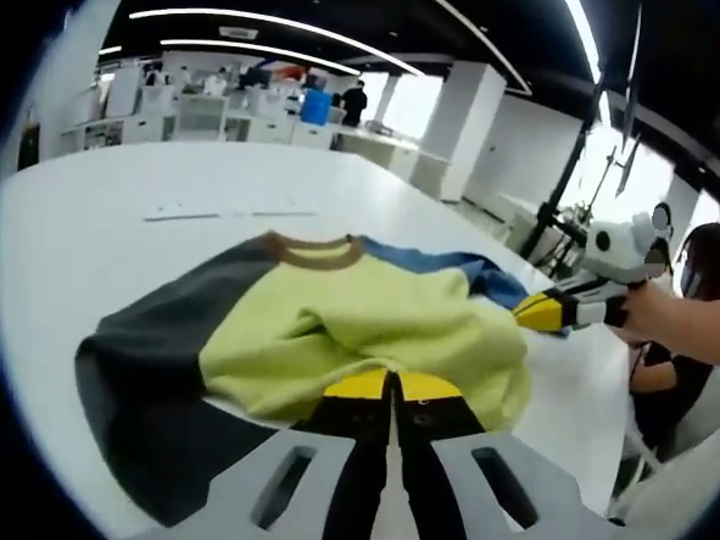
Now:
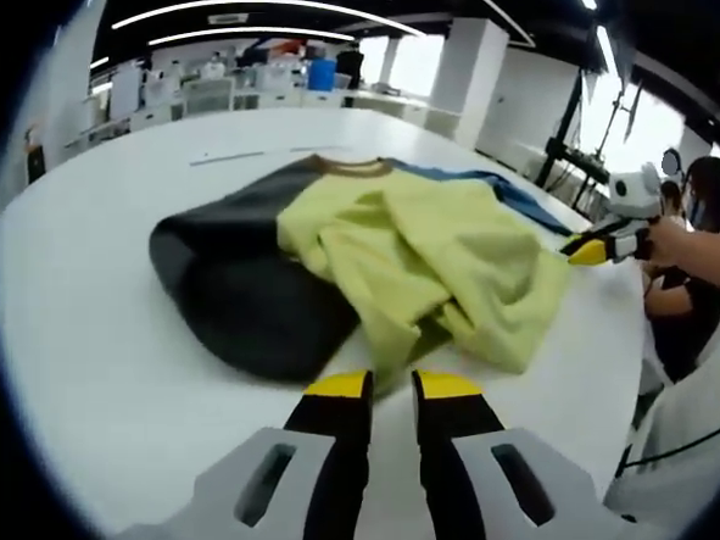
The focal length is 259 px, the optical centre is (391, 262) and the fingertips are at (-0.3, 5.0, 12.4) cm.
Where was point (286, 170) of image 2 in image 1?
[236, 254]
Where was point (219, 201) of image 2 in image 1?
[152, 303]
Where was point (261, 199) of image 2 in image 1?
[196, 306]
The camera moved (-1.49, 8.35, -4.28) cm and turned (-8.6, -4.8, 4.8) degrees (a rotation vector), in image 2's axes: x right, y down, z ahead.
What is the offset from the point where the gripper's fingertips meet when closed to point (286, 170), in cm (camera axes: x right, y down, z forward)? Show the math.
Same point in image 1: (236, 254)
Lens distortion: too large to triangulate
Depth ≈ 29.2 cm
Right of the camera ≈ -13.2 cm
Down from the camera ≈ -11.7 cm
From the fingertips = (right, down, depth) − fingertips = (-13.2, -11.7, 29.2) − (-0.3, 5.0, 12.4) = (-12.9, -16.7, 16.8) cm
Between the fingers? no
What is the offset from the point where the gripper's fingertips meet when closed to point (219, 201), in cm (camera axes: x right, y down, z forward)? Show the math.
Same point in image 1: (152, 303)
Lens distortion: too large to triangulate
Depth ≈ 20.1 cm
Right of the camera ≈ -16.3 cm
Down from the camera ≈ -5.8 cm
From the fingertips = (right, down, depth) − fingertips = (-16.3, -5.8, 20.1) − (-0.3, 5.0, 12.4) = (-16.0, -10.8, 7.7) cm
Between the fingers? no
